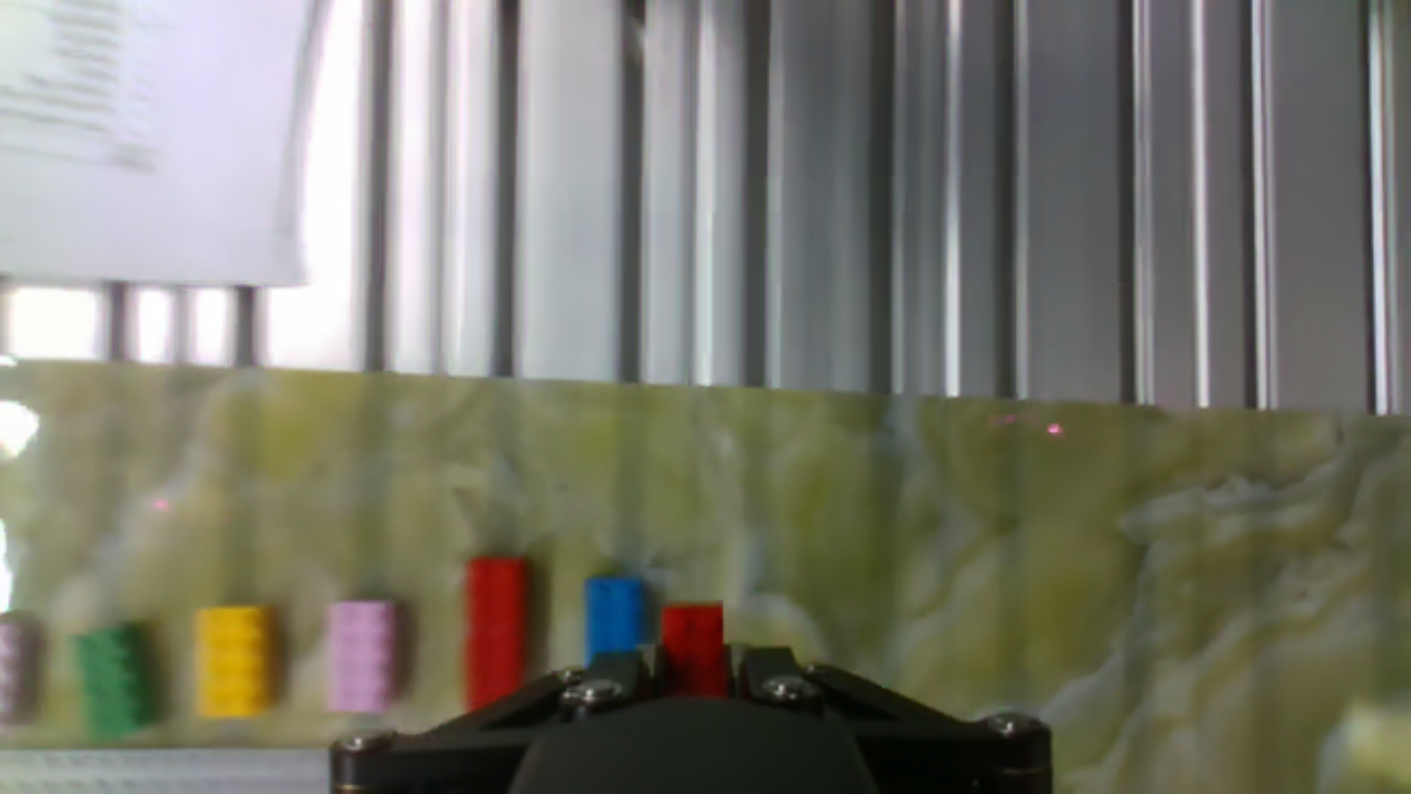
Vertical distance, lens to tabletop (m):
0.307
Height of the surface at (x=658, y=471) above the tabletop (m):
0.000
